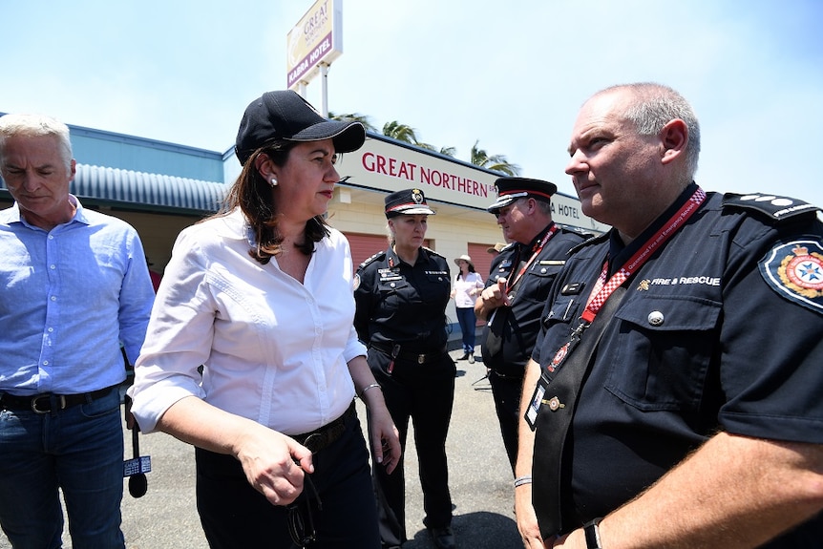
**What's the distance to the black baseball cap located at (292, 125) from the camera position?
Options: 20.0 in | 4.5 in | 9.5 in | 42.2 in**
42.2 in

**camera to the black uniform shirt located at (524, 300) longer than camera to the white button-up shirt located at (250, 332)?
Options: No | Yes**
Yes

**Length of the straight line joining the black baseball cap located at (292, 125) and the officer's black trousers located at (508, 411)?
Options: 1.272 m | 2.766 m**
1.272 m

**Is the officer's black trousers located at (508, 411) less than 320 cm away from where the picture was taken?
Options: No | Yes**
Yes

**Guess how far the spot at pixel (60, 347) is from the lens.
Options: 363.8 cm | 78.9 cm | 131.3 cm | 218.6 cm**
131.3 cm

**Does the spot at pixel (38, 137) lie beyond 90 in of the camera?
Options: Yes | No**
No

